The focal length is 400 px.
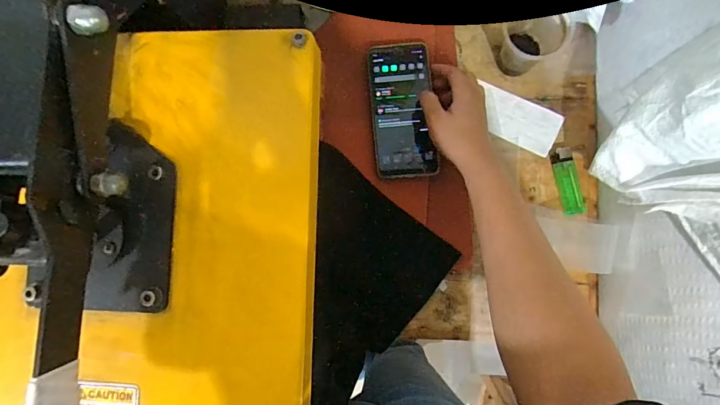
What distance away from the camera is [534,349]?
0.31 m

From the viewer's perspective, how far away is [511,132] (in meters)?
0.50

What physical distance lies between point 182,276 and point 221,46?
0.703 ft

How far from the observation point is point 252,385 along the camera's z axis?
0.34m

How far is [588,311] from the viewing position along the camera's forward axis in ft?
1.02

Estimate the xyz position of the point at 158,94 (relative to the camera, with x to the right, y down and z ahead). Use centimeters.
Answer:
(-18.8, -10.1, 37.2)

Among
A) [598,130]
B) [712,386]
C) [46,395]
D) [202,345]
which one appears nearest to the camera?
[46,395]

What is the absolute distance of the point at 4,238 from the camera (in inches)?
10.11

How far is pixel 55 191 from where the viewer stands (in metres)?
0.27

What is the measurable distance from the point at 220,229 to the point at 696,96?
428 mm

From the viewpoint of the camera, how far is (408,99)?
48.6cm

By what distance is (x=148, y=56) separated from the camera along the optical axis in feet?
1.22

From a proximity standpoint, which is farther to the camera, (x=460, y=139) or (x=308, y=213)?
(x=460, y=139)

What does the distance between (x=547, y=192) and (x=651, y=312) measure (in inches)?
6.58

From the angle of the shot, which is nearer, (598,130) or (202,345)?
(202,345)

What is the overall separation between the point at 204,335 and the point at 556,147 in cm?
44.3

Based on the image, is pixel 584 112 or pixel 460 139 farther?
pixel 584 112

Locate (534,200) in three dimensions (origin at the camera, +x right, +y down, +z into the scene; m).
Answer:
(0.219, -0.003, 0.499)

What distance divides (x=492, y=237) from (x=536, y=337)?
95mm

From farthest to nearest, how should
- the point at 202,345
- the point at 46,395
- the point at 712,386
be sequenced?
the point at 712,386 → the point at 202,345 → the point at 46,395

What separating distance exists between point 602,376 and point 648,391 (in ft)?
0.67

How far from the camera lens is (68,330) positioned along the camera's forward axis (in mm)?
262

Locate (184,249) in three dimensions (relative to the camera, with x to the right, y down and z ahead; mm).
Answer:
(-160, 43, 361)
